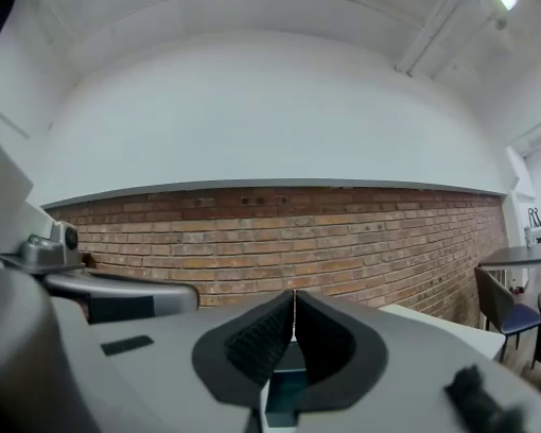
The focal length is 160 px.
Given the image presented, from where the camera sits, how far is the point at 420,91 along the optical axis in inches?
36.22

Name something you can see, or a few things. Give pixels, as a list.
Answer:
- box [288, 391]

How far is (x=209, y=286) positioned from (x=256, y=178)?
0.543 m

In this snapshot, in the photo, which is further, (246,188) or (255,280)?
(246,188)

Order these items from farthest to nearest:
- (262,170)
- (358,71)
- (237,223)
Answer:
(358,71)
(237,223)
(262,170)

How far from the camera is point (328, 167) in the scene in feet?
2.295

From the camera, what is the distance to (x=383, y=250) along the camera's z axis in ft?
2.451

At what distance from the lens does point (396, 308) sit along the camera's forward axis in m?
0.625

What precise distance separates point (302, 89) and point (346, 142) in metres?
0.457

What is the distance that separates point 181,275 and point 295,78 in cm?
133.4

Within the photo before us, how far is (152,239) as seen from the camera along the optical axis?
0.768 m

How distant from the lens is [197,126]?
0.748 metres

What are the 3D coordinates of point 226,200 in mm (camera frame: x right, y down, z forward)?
(-225, -83, 811)

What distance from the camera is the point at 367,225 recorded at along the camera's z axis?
0.780 m

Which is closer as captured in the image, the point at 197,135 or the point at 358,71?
the point at 197,135

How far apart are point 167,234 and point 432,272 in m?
1.609

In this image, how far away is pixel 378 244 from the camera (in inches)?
29.75

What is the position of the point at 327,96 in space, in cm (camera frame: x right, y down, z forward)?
(33.2, -75.7, 81.3)
